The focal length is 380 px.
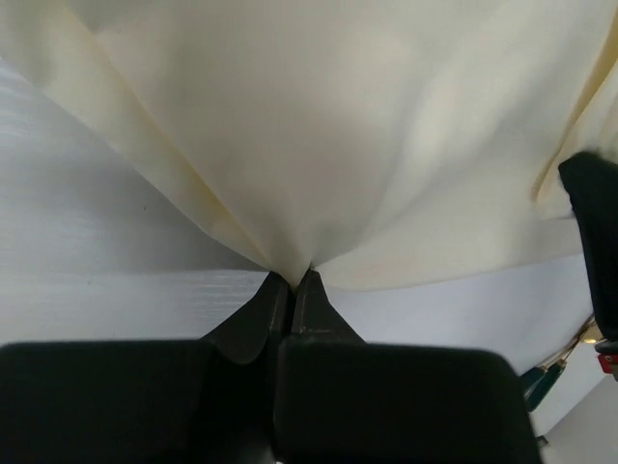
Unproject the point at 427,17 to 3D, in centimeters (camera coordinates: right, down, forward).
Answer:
(3.6, -6.7, 11.6)

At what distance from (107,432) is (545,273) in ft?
0.965

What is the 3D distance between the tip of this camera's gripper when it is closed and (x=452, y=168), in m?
0.079

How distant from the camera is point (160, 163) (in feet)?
0.353

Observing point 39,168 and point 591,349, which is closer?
point 39,168

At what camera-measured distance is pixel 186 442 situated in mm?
38

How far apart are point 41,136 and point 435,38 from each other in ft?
0.383

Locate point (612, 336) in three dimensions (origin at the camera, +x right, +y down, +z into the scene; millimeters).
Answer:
(125, 42, 155)

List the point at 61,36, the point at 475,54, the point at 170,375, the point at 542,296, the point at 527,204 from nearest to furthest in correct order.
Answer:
the point at 170,375, the point at 61,36, the point at 475,54, the point at 527,204, the point at 542,296

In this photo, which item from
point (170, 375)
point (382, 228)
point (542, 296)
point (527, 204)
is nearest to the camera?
point (170, 375)

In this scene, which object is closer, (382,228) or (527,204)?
(382,228)

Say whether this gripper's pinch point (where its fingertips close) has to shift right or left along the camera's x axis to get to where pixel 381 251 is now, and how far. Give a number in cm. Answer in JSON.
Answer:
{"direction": "right", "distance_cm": 3.9}

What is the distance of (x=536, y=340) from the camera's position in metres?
0.336

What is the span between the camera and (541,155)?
0.175 meters

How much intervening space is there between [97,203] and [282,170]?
0.056 metres

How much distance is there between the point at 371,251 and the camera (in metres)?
0.168

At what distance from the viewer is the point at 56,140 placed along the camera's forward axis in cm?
9.3

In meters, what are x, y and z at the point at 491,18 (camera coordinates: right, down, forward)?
(0.061, -0.072, 0.125)

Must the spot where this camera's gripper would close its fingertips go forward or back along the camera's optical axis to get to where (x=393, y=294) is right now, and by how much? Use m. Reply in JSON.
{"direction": "forward", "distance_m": 0.044}

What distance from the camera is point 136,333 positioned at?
0.137 meters

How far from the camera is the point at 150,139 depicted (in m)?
0.103

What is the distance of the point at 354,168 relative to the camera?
5.42 inches

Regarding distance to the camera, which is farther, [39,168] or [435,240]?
[435,240]

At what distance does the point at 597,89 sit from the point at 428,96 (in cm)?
9.0

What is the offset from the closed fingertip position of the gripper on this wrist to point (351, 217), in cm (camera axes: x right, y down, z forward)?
(2.3, -2.4, 0.1)

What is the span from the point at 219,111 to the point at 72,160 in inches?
1.59

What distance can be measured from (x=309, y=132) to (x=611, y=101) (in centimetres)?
14.1
